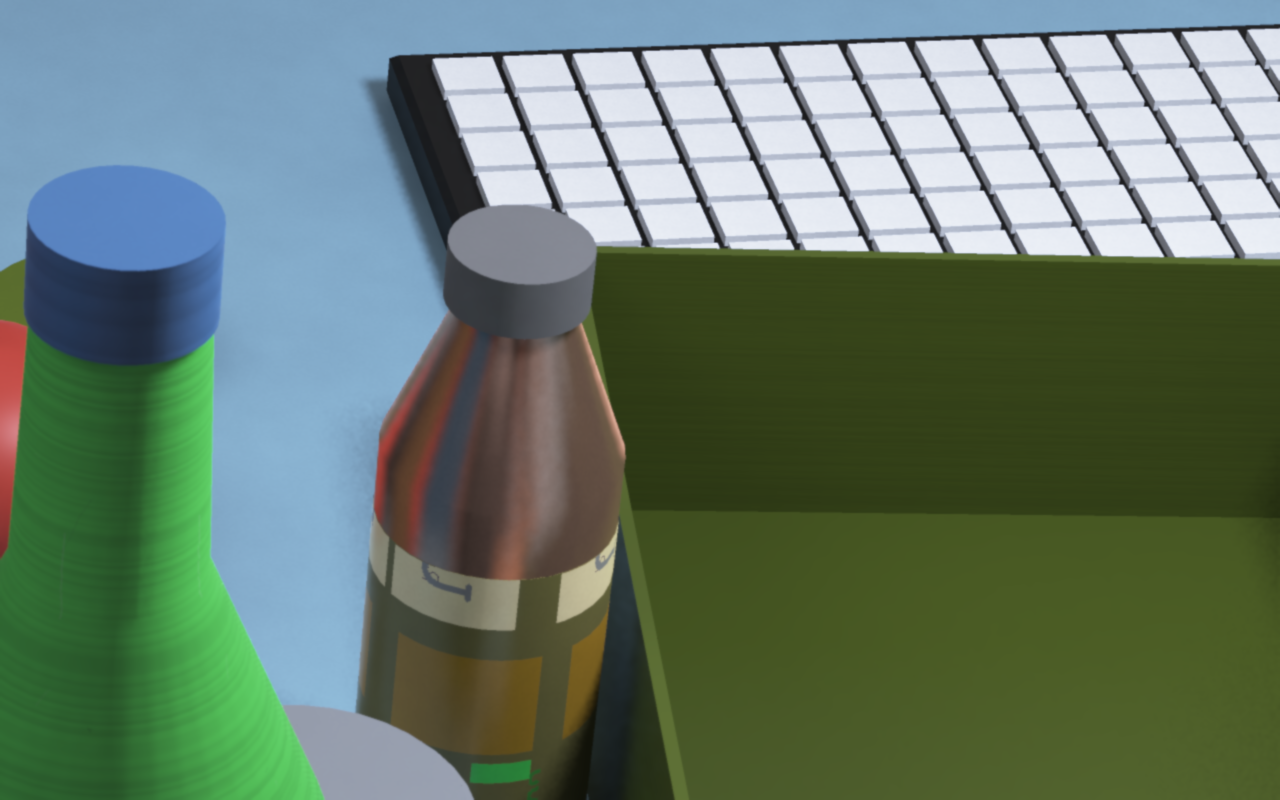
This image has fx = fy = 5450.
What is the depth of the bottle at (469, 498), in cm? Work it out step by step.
True size ≈ 5.0 cm
Edges: (374, 489), (618, 514)
Apparent size = sqrt((618 - 374)^2 + (514 - 489)^2) = 245 px
Distance from the camera = focal length * true size / apparent size = 5450 * 5.0 / 245 = 111.2 cm
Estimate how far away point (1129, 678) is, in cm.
126.0
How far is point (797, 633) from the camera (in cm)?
126.2
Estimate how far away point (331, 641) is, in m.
1.247
